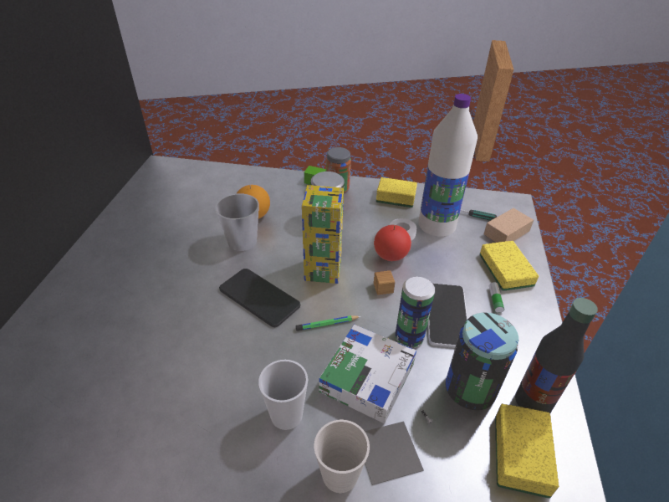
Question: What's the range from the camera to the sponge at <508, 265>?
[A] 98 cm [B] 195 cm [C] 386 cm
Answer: [A] 98 cm

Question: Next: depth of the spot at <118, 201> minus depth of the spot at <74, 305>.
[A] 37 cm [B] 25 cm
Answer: [B] 25 cm

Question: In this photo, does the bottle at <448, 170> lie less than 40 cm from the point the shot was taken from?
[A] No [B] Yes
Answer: [A] No

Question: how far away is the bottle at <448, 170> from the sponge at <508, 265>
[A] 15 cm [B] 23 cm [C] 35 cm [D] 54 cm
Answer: [B] 23 cm

